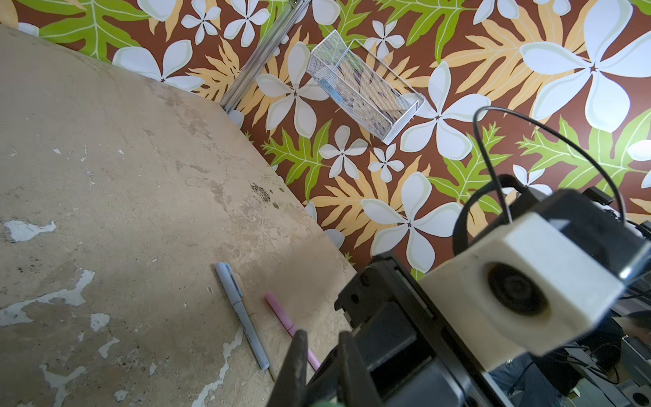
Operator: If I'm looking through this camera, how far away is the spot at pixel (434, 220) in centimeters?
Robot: Estimated at 68.6 cm.
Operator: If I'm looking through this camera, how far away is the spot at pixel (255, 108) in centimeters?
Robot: Estimated at 81.7 cm.
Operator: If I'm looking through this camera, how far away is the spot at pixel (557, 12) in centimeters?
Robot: Estimated at 56.4 cm.
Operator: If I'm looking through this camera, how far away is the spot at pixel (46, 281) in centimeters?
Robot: Estimated at 19.8 cm.
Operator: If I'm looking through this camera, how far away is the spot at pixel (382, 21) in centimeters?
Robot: Estimated at 67.0 cm.
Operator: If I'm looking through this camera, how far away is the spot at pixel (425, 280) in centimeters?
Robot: Estimated at 14.3 cm.
